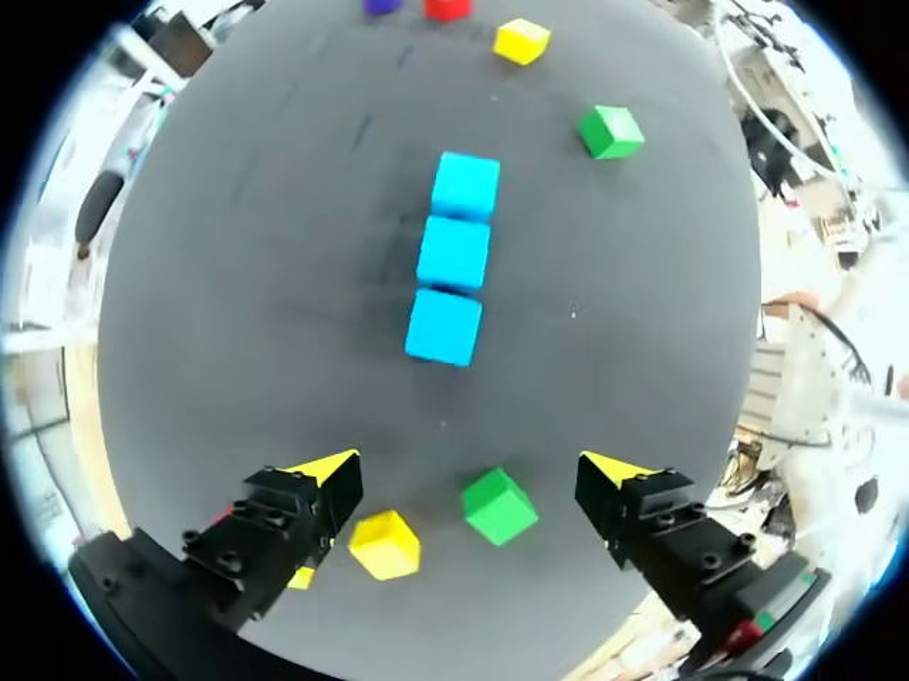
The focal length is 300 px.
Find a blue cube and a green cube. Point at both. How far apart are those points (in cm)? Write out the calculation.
Blue cube: at (443, 329), depth ≈ 13.3 cm
Green cube: at (500, 511), depth ≈ 14.3 cm
Offset across the image ≈ 10.0 cm
Depth offset = 14.3 - 13.3 = 1.0 cm
Total distance = √(offset across the image² + depth offset²) = √(10.0² + 1.0²) = 10.0 cm
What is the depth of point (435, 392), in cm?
16.5
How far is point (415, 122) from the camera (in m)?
0.15
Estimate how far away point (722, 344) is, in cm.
18.6
